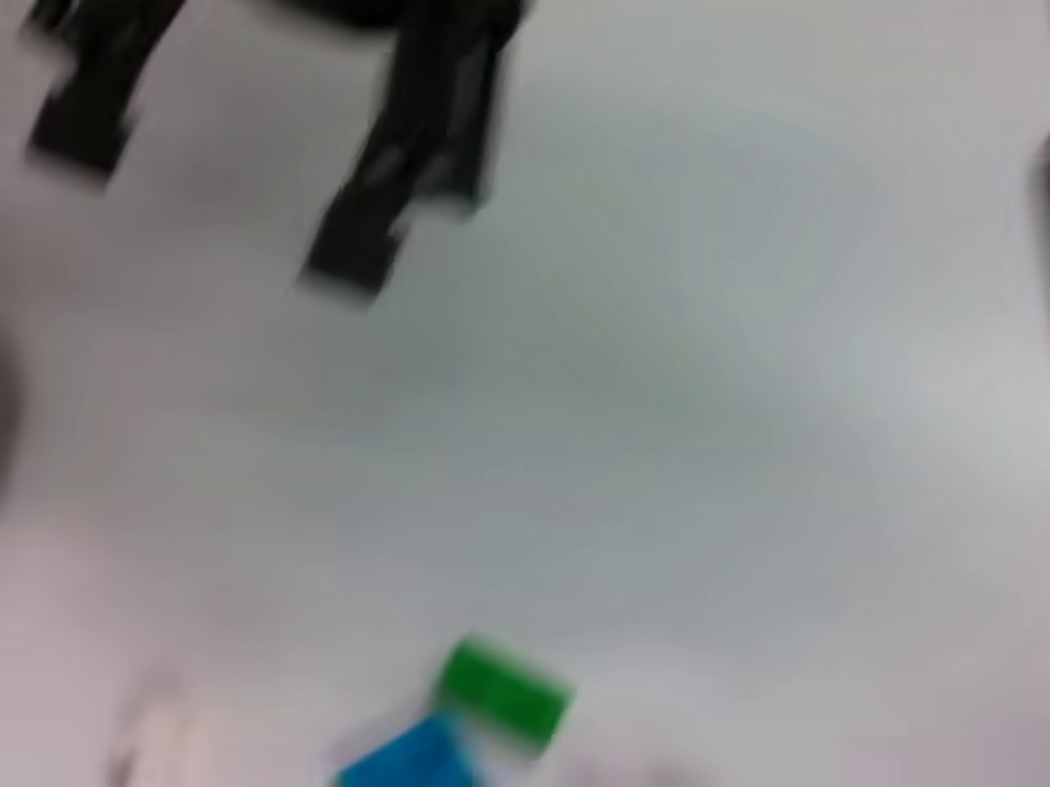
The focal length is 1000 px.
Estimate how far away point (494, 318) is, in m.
0.313
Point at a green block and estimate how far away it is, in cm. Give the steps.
Location: (509, 692)
Opposite edges: (447, 662), (560, 719)
Size in pixels = sqrt((560 - 447)^2 + (719 - 662)^2) = 127 px
Actual size ≈ 3.2 cm
Distance from the camera = focal length * actual size / size in pixels = 1000 * 3.2 / 127 = 25.2 cm
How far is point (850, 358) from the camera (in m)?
0.321
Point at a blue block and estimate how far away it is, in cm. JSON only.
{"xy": [424, 758], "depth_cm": 24.1}
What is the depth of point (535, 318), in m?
0.314
